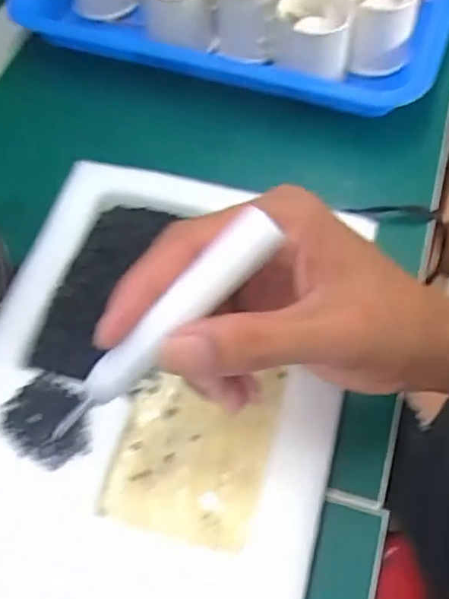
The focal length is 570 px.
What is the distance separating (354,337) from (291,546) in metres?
0.104

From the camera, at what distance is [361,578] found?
0.841ft

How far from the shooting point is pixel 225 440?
0.274 m

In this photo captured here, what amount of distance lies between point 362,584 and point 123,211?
0.801 feet

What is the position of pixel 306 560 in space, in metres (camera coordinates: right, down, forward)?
(0.035, 0.112, 0.238)

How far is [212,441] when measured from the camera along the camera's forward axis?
0.275 meters

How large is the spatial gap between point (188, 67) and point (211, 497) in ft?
0.983

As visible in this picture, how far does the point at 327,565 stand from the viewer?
0.846ft

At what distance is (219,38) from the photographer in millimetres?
457

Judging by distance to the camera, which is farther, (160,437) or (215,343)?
(160,437)

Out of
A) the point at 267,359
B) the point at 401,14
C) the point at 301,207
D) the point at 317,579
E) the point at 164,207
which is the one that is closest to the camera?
the point at 267,359

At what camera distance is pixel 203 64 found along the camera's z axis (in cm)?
40.2

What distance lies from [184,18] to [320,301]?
326 millimetres

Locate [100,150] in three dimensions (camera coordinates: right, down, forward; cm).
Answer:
(-9.3, -11.1, 43.6)

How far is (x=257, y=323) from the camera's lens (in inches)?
7.80

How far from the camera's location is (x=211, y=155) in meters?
0.435

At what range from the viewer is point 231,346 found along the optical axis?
0.651ft

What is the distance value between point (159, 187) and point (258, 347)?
6.98 inches

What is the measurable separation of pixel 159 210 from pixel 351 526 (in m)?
0.209

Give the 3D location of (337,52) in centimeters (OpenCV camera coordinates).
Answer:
(8.6, -18.7, 44.0)

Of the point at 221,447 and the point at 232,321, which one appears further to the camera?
the point at 221,447

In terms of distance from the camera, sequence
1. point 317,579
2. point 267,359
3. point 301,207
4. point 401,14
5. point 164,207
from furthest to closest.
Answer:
point 401,14, point 164,207, point 317,579, point 301,207, point 267,359
